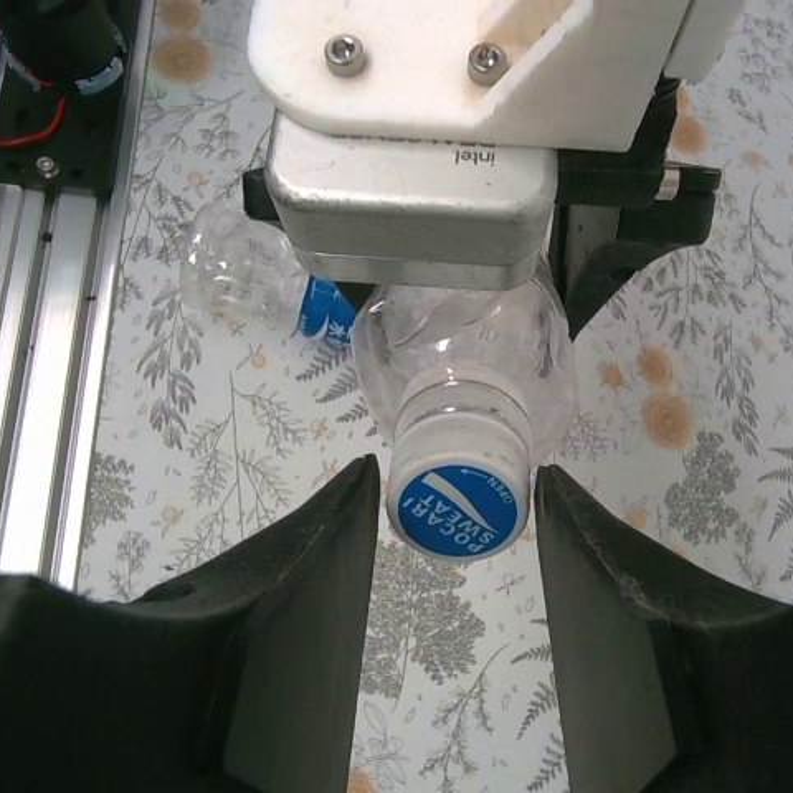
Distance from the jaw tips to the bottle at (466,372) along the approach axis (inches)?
0.7 in

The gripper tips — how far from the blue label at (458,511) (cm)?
1.8 cm

